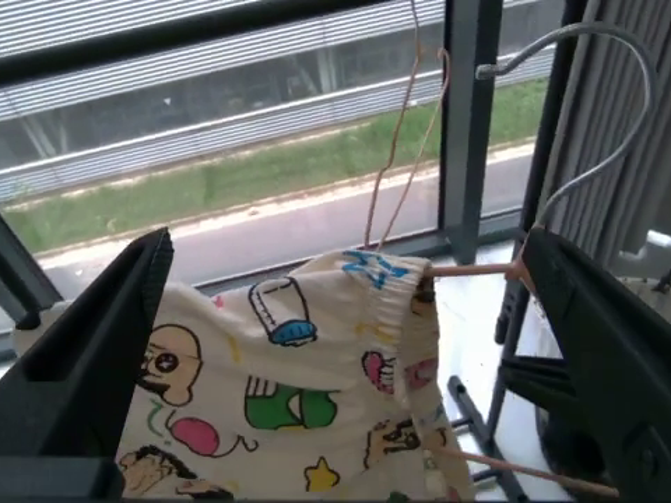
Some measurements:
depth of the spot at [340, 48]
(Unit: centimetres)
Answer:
Around 123.1 cm
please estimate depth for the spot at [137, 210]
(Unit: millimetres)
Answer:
Around 1386 mm
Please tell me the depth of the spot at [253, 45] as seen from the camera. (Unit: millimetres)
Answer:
Around 1162 mm
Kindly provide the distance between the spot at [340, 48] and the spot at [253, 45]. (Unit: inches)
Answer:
Around 9.2 in
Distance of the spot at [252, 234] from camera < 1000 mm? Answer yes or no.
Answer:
No
